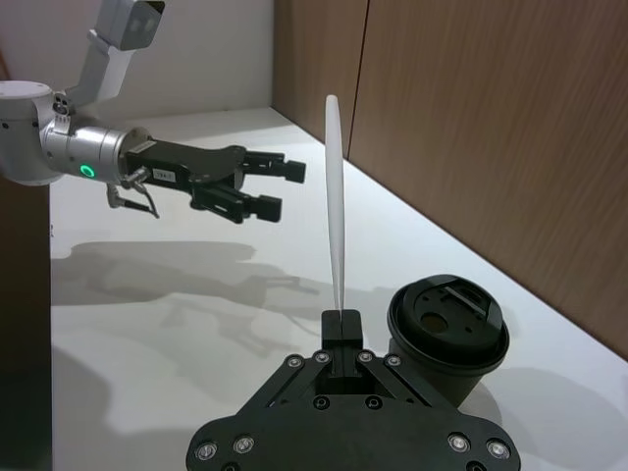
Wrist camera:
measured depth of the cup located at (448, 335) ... 0.265 m
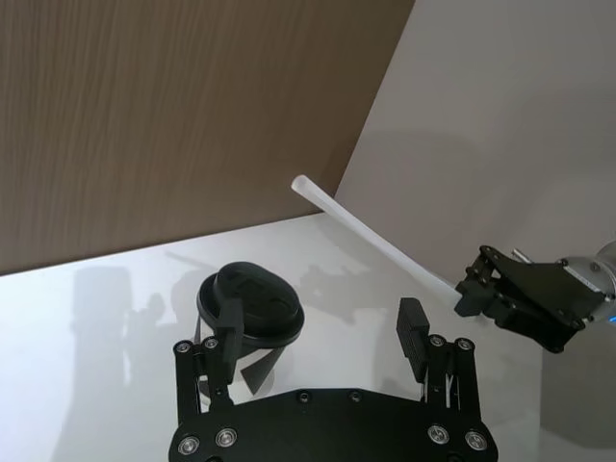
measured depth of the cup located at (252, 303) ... 0.294 m
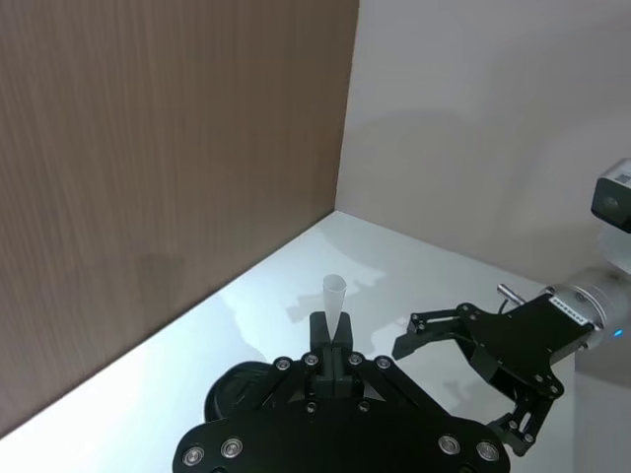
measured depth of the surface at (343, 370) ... 0.153 m
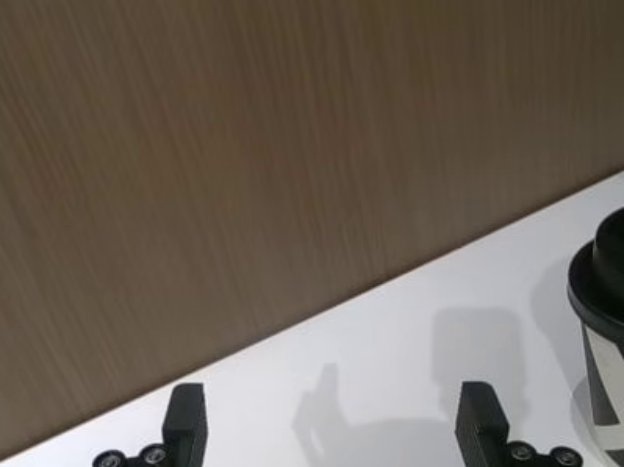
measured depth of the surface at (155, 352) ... 0.389 m
